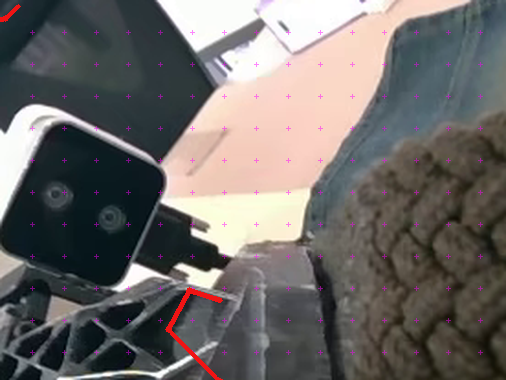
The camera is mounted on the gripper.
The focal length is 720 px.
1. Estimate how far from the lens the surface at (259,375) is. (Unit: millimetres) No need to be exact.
79 mm.
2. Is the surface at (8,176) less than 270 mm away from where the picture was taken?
Yes.
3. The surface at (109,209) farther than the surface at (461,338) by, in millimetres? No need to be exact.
141 mm.
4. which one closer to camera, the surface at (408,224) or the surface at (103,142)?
The surface at (408,224).
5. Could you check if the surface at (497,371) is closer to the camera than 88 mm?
Yes.
